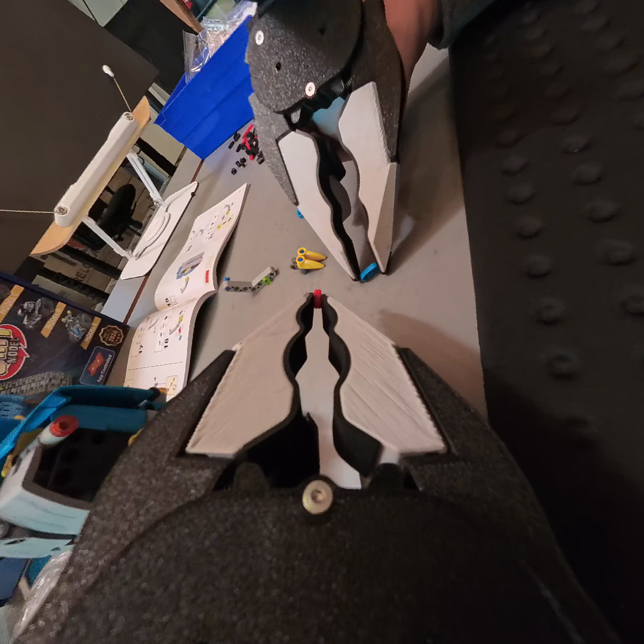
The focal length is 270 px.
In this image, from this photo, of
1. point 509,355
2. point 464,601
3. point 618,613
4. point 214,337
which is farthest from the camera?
point 214,337

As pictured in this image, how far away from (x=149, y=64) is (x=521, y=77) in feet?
1.976

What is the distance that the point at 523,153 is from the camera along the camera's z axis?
14.2 centimetres

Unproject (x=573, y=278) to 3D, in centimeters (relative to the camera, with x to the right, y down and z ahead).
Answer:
(9.9, -1.7, 10.6)

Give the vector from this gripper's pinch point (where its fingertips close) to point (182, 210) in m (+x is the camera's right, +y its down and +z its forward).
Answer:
(-0.268, -0.201, 0.367)

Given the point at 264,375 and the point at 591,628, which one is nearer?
the point at 591,628

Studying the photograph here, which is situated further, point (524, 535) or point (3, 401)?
point (3, 401)

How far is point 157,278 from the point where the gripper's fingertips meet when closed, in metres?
0.405

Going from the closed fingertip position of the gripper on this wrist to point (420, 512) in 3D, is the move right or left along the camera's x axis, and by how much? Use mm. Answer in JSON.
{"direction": "right", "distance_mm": 18}

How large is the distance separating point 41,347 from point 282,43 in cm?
41.4

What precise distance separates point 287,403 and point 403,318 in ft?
0.361

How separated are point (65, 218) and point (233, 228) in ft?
0.805

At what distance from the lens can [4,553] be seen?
11.2 cm

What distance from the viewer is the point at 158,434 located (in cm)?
6.7

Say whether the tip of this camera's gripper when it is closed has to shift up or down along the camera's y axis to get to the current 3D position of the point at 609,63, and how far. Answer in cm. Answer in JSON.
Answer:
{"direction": "up", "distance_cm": 11.5}

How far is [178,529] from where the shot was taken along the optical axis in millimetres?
47

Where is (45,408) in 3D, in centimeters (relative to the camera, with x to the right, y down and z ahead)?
(-11.4, 3.5, 11.1)

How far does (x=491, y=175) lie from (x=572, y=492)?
14.8cm

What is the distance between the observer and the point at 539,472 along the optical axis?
9.0cm

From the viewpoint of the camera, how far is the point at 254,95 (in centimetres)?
17.2

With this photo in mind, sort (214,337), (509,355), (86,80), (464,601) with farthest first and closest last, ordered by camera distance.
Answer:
(86,80) > (214,337) > (509,355) > (464,601)

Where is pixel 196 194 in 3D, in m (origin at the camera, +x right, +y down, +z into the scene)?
(-0.243, -0.248, 0.525)

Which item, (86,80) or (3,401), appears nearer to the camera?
(3,401)

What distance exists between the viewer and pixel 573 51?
15.0cm

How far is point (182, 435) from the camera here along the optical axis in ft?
0.219

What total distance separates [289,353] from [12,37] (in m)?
0.656

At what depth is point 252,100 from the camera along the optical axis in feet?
0.572
